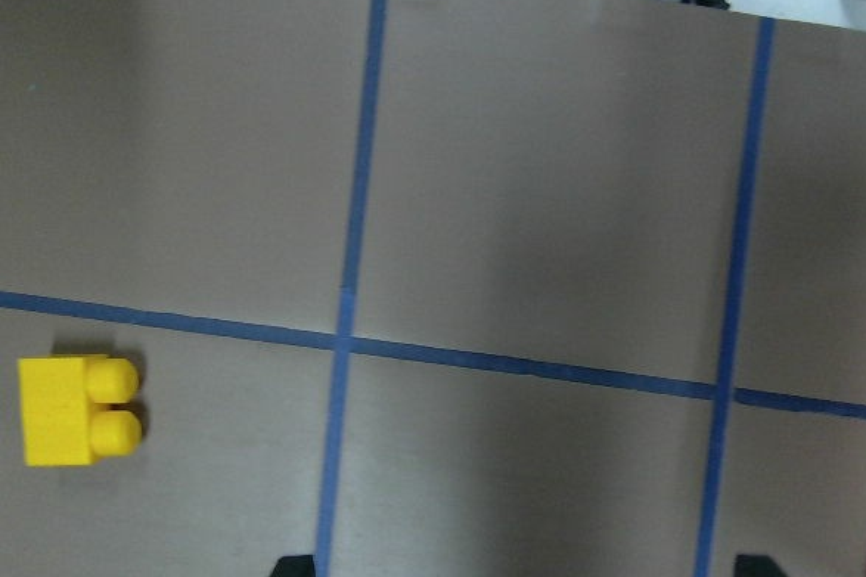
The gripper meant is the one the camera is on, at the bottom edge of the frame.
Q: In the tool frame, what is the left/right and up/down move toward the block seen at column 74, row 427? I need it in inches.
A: 9.7 left, 1.2 down
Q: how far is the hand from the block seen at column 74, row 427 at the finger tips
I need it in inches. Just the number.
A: 13.4
